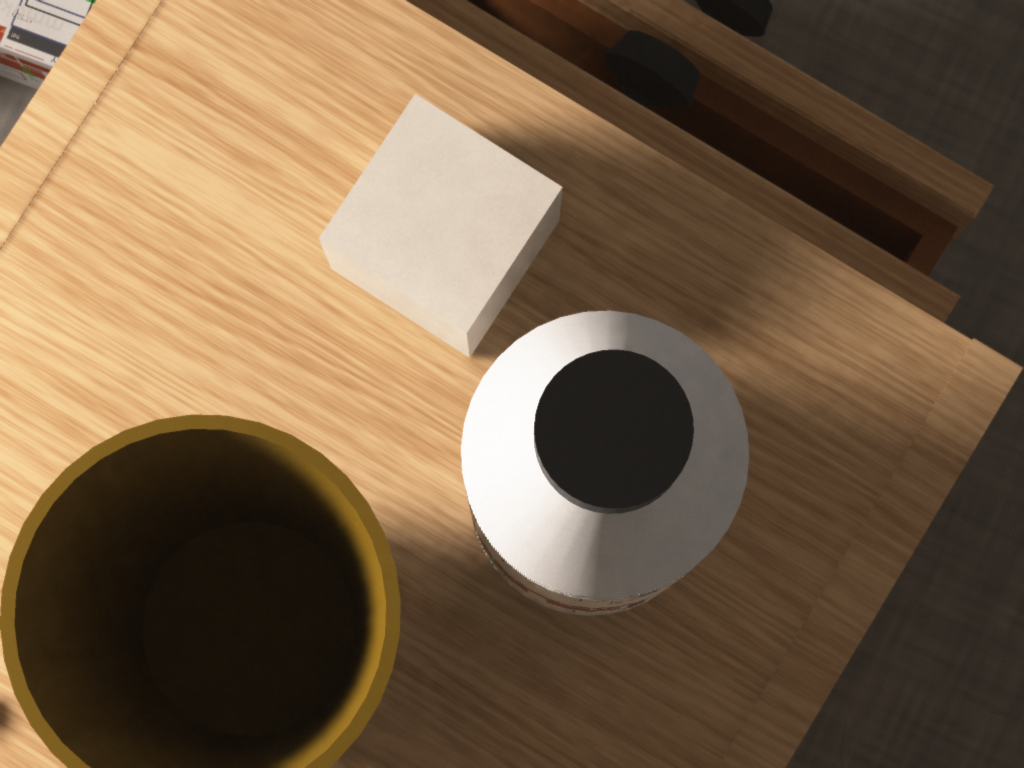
Which object, the bottle at [602, 461] or the block at [442, 225], has more distance to the camera? Tell me briefly.
The block is more distant.
Measure how far the block at [442, 225] and the bottle at [602, 461] are from each other. (in cm) Tell me briefly.
I'd say 12.9 centimeters.
What's the camera's distance to the cup at [200, 602], in cm? Tell me briefly.
Close to 61.0 centimeters.
